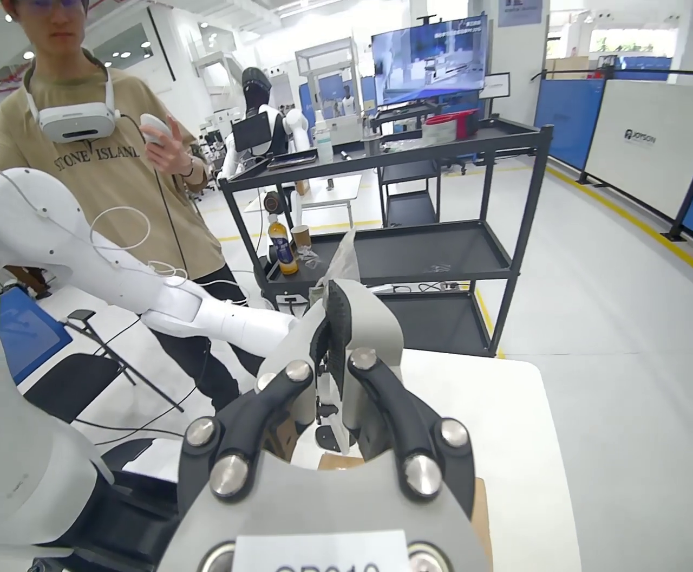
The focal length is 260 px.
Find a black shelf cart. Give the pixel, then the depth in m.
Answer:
[433, 157], 0.563 m

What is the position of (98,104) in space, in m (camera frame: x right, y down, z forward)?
(-0.587, -0.463, 0.576)

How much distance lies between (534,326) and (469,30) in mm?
3019

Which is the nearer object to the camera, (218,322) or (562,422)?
(218,322)

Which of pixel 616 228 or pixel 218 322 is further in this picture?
pixel 616 228

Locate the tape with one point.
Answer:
[342,254]

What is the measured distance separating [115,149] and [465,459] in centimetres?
94.4

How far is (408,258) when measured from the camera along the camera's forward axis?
0.809 m

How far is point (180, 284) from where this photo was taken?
0.513 meters

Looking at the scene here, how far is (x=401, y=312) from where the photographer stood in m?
1.051

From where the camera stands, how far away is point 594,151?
6.783 ft

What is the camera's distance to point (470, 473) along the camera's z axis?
0.062 meters

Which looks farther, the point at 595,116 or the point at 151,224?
the point at 595,116

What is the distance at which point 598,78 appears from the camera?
189.3cm

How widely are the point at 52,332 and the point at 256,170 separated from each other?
121.9 cm

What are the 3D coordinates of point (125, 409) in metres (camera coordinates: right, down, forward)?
(-1.127, 0.616, 1.350)

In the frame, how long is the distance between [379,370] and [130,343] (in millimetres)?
2202

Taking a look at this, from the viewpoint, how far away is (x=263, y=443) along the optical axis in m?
0.068

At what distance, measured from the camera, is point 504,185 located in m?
2.471
